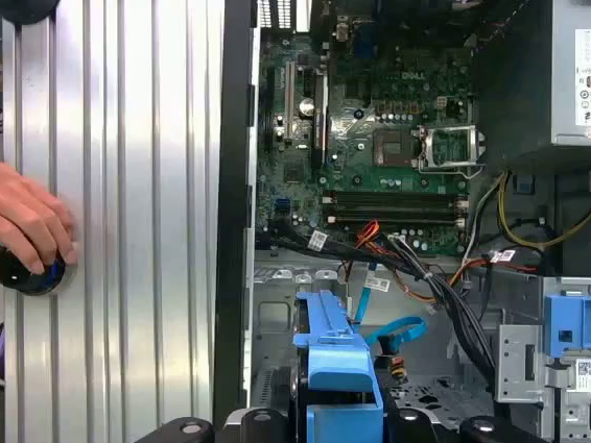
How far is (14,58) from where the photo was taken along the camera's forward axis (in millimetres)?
490

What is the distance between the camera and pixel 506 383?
0.314m

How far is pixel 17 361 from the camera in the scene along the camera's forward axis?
0.471 meters

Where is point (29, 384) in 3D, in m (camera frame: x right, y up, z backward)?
(-0.305, -0.187, -0.471)

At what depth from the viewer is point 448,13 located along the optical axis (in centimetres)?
37.3

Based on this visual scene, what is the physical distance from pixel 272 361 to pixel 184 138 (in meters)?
0.275

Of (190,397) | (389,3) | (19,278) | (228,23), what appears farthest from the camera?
(190,397)

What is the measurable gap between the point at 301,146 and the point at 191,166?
130 millimetres

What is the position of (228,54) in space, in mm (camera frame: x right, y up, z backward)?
(-50, 123, -308)

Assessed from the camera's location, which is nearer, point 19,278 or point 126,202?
point 19,278

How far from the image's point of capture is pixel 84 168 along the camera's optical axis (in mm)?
479

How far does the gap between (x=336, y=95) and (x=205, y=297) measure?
27.4 centimetres

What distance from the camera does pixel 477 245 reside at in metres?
0.464

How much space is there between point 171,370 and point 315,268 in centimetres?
20.3

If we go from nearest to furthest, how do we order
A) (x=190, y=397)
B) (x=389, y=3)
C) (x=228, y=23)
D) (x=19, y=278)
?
(x=228, y=23) → (x=389, y=3) → (x=19, y=278) → (x=190, y=397)

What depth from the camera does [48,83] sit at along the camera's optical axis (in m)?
0.485

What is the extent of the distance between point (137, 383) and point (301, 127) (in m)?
0.346

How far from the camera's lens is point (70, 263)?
1.509ft

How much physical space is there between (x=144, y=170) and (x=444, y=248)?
35.3cm

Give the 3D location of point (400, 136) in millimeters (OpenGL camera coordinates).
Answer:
(118, 96, -465)

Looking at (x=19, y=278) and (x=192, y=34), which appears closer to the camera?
(x=19, y=278)

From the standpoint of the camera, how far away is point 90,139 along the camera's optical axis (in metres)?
0.480

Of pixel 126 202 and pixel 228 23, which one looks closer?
pixel 228 23
